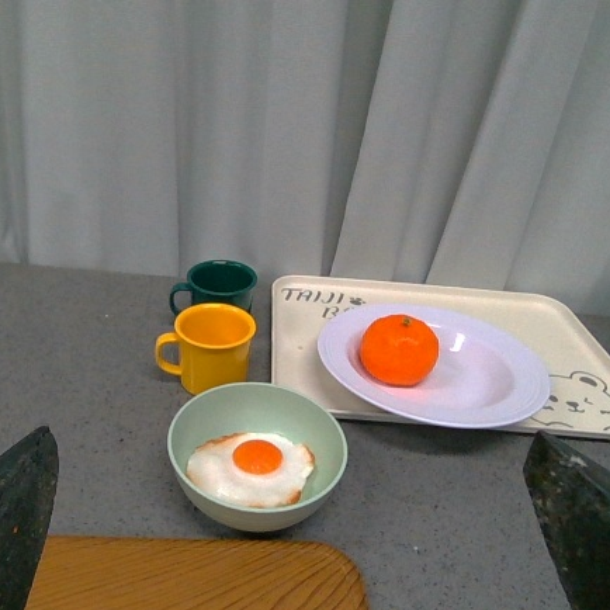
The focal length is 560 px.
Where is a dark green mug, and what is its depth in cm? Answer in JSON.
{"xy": [228, 281], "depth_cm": 64.0}
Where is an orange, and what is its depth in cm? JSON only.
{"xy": [399, 347], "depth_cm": 53.9}
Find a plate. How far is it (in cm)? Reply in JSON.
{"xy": [487, 383], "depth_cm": 58.8}
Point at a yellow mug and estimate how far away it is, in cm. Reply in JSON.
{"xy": [212, 333], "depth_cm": 56.1}
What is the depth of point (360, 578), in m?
0.38
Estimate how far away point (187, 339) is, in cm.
51.1
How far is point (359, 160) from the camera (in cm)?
64.2
